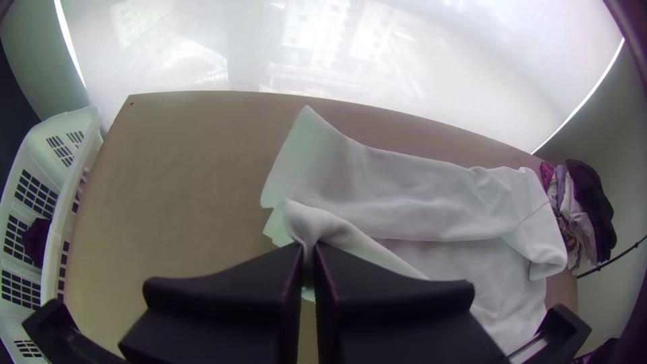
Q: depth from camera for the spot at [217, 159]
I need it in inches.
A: 11.1in
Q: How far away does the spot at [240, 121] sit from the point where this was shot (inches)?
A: 12.4in
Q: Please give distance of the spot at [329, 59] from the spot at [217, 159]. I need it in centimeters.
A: 40.5cm
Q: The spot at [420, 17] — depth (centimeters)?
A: 39.1cm
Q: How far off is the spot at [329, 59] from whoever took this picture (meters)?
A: 0.517m
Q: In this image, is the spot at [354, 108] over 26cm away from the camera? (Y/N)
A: Y
